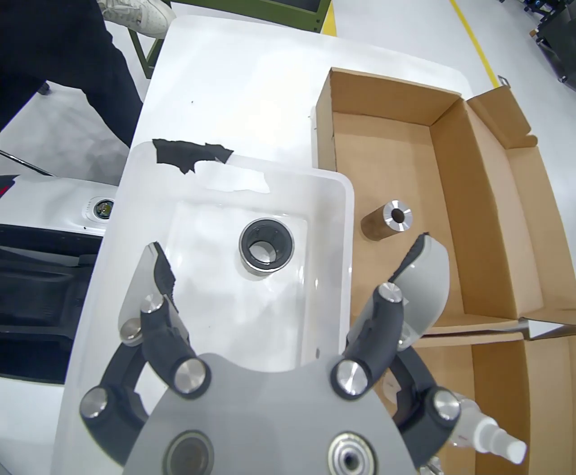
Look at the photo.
### Depth-wise, the spot at pixel x=489, y=354 or the spot at pixel x=405, y=151: which comes first?
spot at pixel x=489, y=354

### Work out how far the spot at pixel x=388, y=328 is from the camera's viewpoint. (in metres) Roughly is fine. Just the number.
0.07

### I want to know how far the spot at pixel x=497, y=108 is from the camera. (in metres) Roughly is fine. Just the number.
0.30

### From where this photo was taken, how far away is the spot at pixel x=327, y=52? (in metres) Roughly is fine. Just the number.
0.37

### Between the spot at pixel x=497, y=108 and the spot at pixel x=388, y=328, how far is it? (in metres) Roughly is fine. Just the number.
0.43

